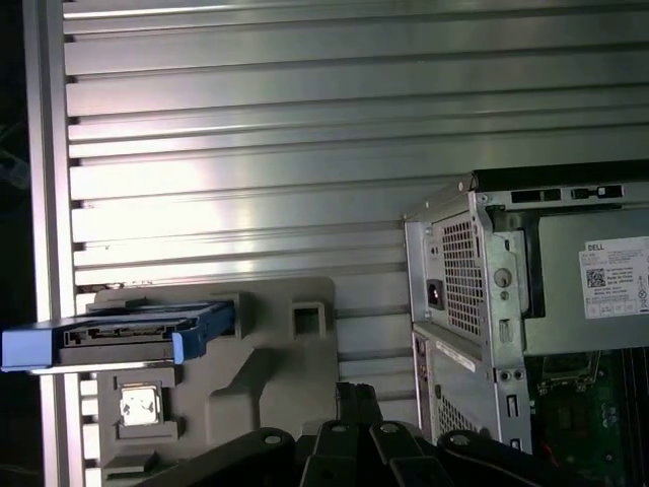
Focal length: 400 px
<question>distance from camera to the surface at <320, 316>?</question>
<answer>33.0 centimetres.</answer>
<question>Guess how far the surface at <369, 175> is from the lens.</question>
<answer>About 37.9 centimetres.</answer>
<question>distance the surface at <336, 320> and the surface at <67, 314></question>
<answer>It's about 24.9 centimetres.</answer>
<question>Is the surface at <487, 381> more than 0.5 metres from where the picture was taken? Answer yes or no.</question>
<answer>No.</answer>
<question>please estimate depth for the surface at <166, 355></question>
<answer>The surface at <166, 355> sits about 21.5 centimetres away.</answer>
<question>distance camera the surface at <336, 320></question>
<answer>Looks like 37.2 centimetres.</answer>
